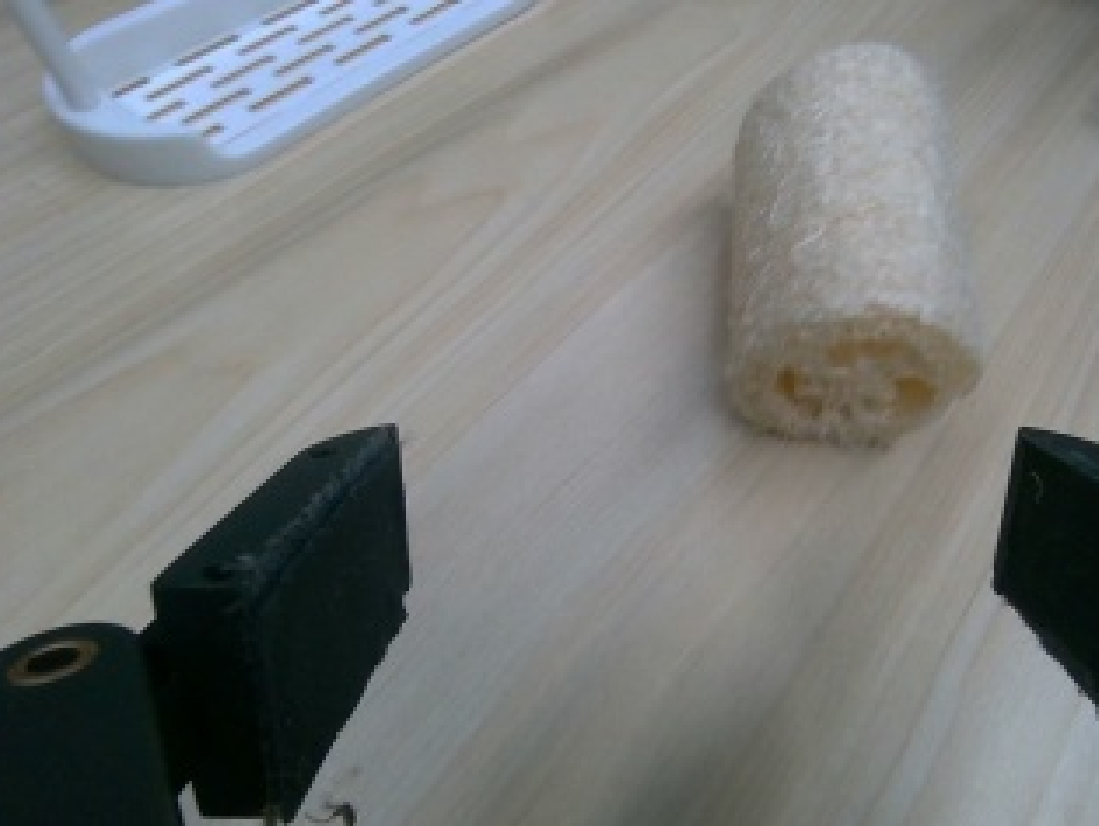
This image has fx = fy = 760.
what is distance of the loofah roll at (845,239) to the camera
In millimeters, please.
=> 137 mm, roughly.
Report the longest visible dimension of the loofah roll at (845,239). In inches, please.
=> That's around 3.4 in.
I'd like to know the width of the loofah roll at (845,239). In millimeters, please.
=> It measures about 42 mm.
